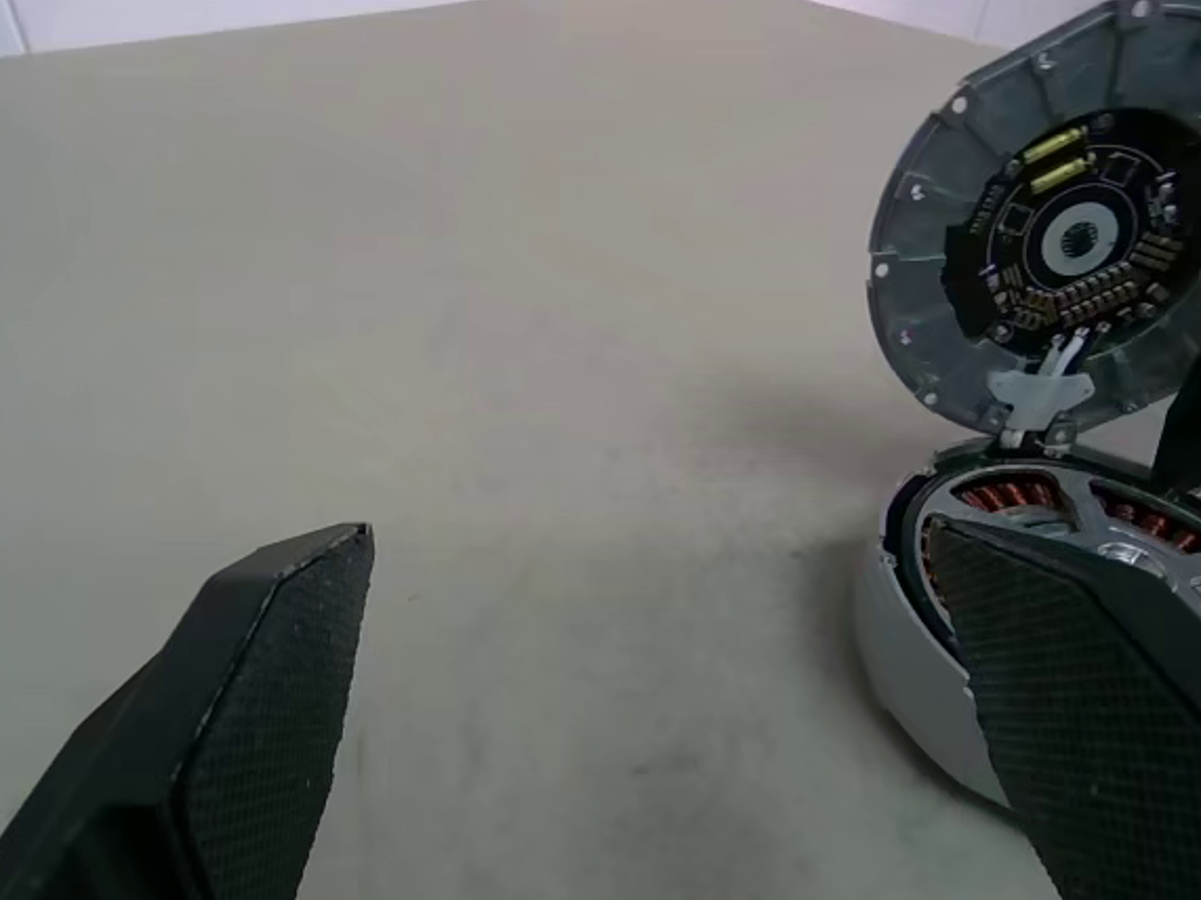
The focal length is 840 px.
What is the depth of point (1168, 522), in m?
0.17
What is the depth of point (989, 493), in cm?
17.8
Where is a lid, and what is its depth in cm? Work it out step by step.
Location: (1052, 240)
Edge pixels: (1050, 32), (1050, 442)
Size in pixels = 442 - 32 = 410 px
True size ≈ 8.5 cm
Distance from the camera = focal length · true size / size in pixels = 840 · 8.5 / 410 = 17.4 cm
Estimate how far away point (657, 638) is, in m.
0.18
